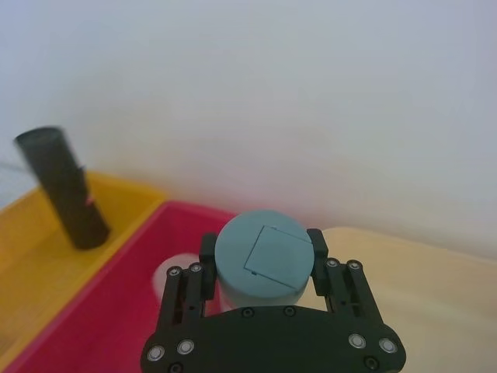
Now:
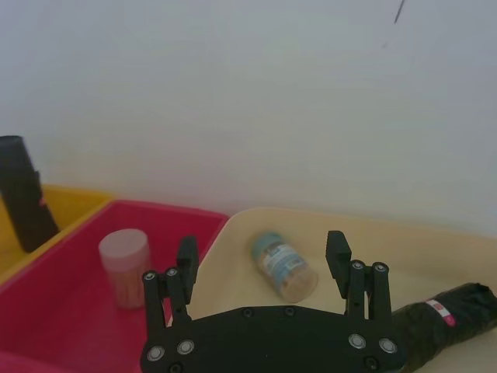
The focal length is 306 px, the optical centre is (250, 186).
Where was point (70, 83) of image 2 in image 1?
[111, 58]
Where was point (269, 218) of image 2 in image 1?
[353, 238]
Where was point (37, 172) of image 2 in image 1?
[82, 169]
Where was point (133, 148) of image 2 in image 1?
[188, 138]
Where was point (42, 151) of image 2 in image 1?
[86, 133]
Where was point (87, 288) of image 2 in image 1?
[141, 306]
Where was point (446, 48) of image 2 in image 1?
out of view
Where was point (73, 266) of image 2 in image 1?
[126, 285]
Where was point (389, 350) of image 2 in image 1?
on the gripper
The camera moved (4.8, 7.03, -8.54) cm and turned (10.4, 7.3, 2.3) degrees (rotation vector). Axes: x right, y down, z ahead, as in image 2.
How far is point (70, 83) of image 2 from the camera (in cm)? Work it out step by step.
Match in image 1: (111, 58)
Lens distortion: small
Without the rotation = (111, 58) rotated by (-10.4, -7.3, -2.3) degrees = (66, 119)
Disparity in y = 119 - 83 = 36 px
Pixels from centre = 119 - 186 = -67 px
Depth = (focal length · move down - pixels from centre · move ahead) / disparity = (306 · 7.03 - (-67) · (-8.54)) / 36 = (2151.18 - 572.18) / 36 = 1579 / 36 = 43.9 cm
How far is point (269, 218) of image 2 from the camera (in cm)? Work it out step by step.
Match in image 1: (353, 238)
Lens distortion: small
Without the rotation = (353, 238) rotated by (-10.4, -7.3, -2.3) degrees = (318, 291)
Disparity in y = 291 - 218 = 73 px
Pixels from centre = 291 - 186 = 105 px
Depth = (focal length · move down - pixels from centre · move ahead) / disparity = (306 · 7.03 - 105 · (-8.54)) / 73 = (2151.18 - (-896.7)) / 73 = 3047.88 / 73 = 41.8 cm
